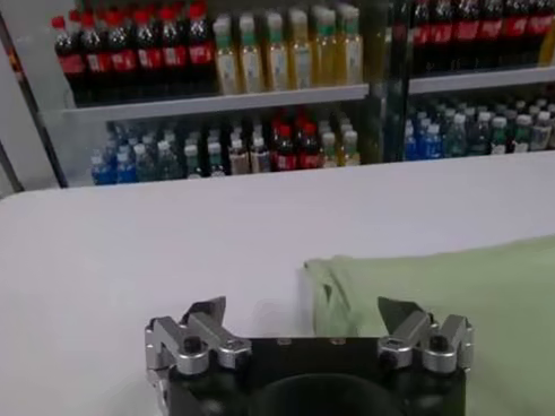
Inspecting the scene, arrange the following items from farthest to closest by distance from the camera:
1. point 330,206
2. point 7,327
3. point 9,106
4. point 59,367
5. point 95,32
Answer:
point 9,106, point 95,32, point 330,206, point 7,327, point 59,367

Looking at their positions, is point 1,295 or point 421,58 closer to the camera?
point 1,295

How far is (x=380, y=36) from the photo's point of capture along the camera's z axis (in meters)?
0.98

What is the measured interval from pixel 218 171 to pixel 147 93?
1.006 feet

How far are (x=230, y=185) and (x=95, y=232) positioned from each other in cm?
14.7

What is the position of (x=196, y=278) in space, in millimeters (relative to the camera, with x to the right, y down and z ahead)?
(-65, 56, 296)

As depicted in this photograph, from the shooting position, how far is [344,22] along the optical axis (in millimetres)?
1046

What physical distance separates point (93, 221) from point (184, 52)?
803mm

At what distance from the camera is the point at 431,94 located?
133.4 cm

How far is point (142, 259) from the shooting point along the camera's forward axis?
12.69 inches

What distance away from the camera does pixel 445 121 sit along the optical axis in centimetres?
121.1

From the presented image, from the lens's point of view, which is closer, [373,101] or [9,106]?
[373,101]

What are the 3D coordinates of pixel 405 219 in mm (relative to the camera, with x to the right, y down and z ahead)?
(119, 11, 347)

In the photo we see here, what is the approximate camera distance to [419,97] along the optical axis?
1.34 m

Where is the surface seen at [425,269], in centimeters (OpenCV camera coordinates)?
(11.5, 4.8, 28.8)

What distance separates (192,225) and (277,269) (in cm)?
10.9

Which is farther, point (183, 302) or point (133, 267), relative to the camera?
point (133, 267)

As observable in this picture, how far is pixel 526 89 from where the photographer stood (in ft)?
4.39

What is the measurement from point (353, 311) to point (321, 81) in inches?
37.76

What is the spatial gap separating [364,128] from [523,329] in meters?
1.01

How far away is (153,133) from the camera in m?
1.27

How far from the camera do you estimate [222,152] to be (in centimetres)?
120.9

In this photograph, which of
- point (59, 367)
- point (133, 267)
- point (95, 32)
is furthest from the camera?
point (95, 32)
